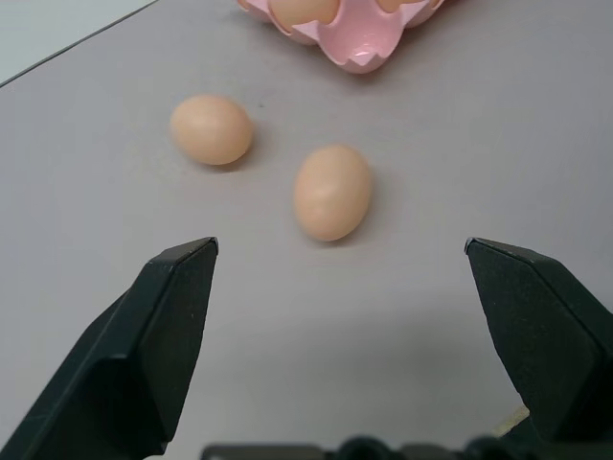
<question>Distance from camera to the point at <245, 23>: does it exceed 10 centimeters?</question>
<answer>Yes</answer>
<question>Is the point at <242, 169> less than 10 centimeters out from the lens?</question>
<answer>No</answer>
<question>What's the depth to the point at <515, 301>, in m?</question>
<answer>Its depth is about 0.080 meters.</answer>
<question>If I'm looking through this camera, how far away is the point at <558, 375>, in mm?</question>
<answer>67 millimeters or so.</answer>
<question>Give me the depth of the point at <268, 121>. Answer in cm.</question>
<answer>Maybe 23.1 centimeters.</answer>
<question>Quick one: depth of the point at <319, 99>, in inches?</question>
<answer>It's about 9.1 inches away.</answer>
